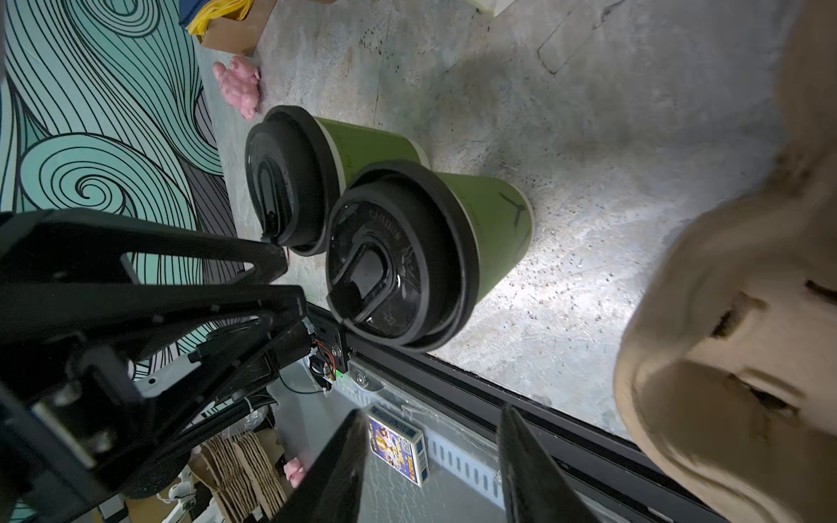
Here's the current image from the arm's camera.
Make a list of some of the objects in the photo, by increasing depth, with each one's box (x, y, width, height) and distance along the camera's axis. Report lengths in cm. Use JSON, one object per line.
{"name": "green paper coffee cup", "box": [326, 161, 208, 191], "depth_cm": 11.6}
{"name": "green paper coffee cup", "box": [245, 106, 184, 150], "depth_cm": 16.4}
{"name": "brown cardboard box", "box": [197, 0, 79, 57], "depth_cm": 36.8}
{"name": "pink figurine", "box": [213, 55, 47, 64], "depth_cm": 38.6}
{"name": "pink figurine", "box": [283, 457, 22, 32], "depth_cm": 67.1}
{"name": "brown cardboard stack", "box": [189, 432, 98, 91], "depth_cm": 71.9}

